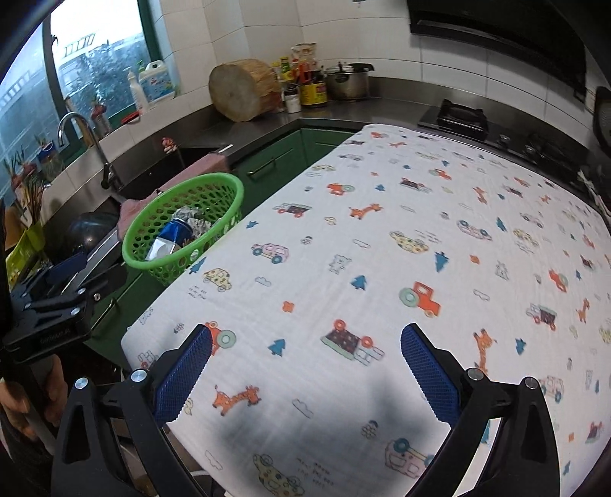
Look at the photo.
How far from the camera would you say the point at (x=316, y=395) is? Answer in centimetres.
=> 17.5 cm.
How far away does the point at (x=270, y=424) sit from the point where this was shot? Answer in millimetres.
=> 162 mm.
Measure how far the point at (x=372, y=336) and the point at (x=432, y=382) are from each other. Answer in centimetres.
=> 13.0 cm.
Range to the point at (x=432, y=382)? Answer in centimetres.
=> 7.6 cm.
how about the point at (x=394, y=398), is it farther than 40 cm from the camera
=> No.
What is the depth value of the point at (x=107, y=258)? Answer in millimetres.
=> 409 mm.
